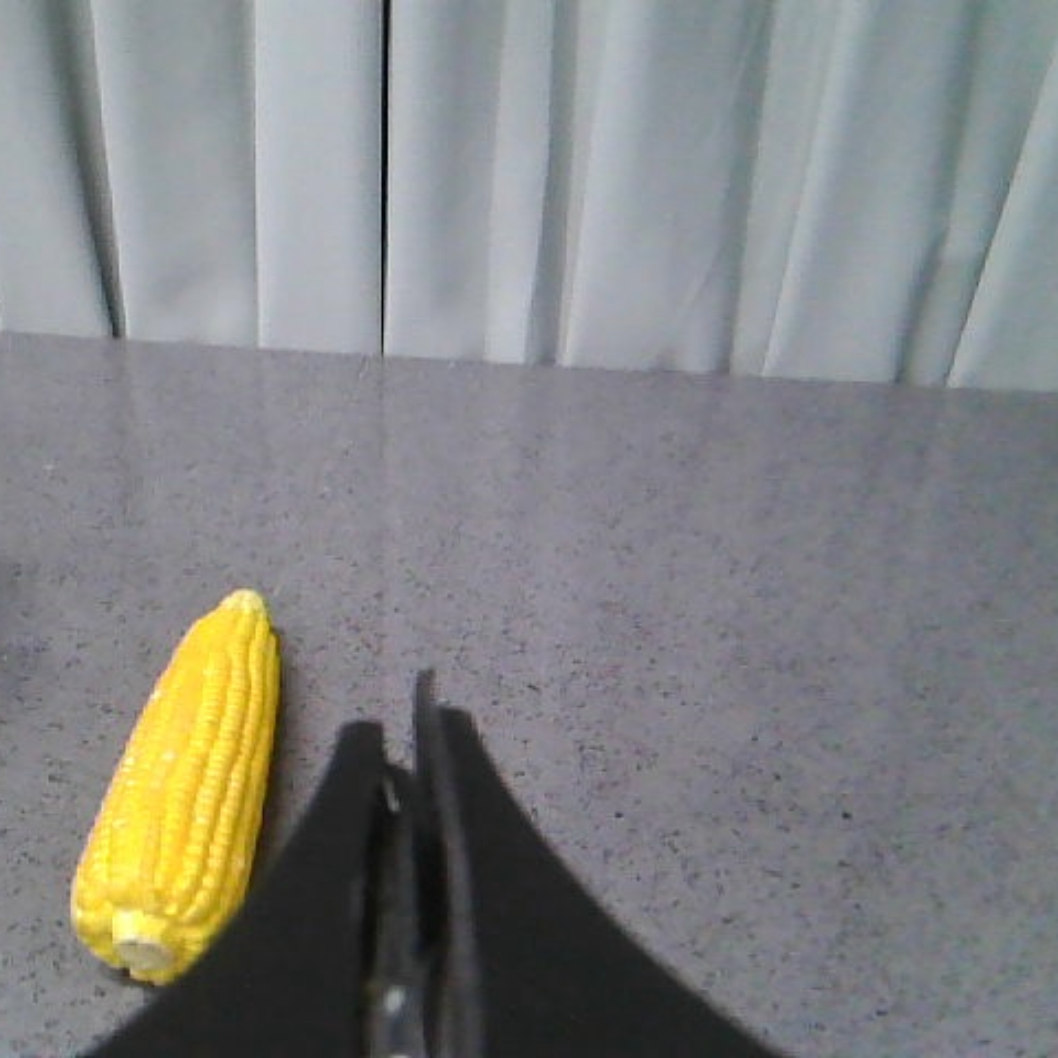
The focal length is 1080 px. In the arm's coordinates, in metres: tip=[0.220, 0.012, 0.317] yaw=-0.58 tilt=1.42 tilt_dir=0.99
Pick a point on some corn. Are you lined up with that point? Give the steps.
Corn: at (166, 860)
Going straight down, the gripper lands: below the image
Offset right in the image ≈ -0.073 m
Offset up in the image ≈ 0.143 m
Image right, in the arm's axes = (cos(yaw), sin(yaw)) = (cos(-0.58), sin(-0.58)) = (0.836, -0.548)
Image up, in the arm's axes = (-sin(yaw), cos(yaw)) = (0.548, 0.836)
Move = offset right * image right + offset up * image up = -0.073 * (0.836, -0.548) + 0.143 * (0.548, 0.836) = (0.017, 0.160) m
New position = tip + move = (0.220, 0.012) + (0.017, 0.160) = (0.237, 0.172) m
Length of the move = sqrt(0.017^2 + 0.160^2) = 0.161 m
Lined up (within 0.02 m)? 0.161 >= 0.02, so no
